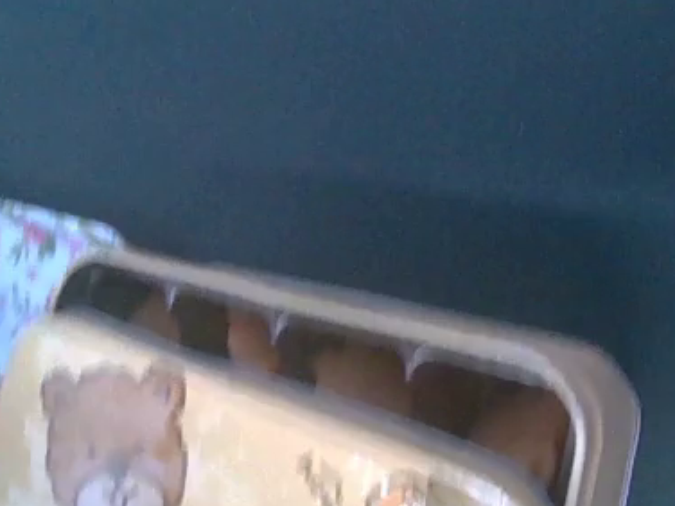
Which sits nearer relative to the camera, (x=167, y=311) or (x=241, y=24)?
(x=167, y=311)

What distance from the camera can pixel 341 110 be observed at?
0.281 metres

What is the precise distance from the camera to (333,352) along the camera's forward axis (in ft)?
0.682

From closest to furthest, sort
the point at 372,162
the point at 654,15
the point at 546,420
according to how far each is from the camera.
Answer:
the point at 546,420 < the point at 654,15 < the point at 372,162

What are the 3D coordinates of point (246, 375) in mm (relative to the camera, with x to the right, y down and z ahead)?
(-24, 33, 214)

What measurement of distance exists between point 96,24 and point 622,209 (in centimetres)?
25.5

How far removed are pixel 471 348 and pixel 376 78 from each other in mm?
126

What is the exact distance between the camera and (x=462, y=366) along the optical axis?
18.9 cm

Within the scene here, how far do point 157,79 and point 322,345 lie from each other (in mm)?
174

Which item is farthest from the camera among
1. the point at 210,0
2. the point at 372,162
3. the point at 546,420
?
the point at 210,0

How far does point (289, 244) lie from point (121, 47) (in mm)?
133

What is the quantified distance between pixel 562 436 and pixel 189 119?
0.686ft

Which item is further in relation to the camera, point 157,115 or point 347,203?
point 157,115

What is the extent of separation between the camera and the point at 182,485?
22.2 centimetres

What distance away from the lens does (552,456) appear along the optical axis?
0.172 metres

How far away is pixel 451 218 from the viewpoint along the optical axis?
0.829 feet

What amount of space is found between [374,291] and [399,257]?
0.015 meters

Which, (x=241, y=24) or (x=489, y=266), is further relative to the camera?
(x=241, y=24)

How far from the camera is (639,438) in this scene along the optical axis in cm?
21.1

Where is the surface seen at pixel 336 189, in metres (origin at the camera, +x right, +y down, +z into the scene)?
(0.000, -0.023, 0.278)

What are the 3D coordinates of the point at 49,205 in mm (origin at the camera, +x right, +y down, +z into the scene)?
(-128, -22, 362)

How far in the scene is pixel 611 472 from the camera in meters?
0.179

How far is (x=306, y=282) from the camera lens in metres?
0.281
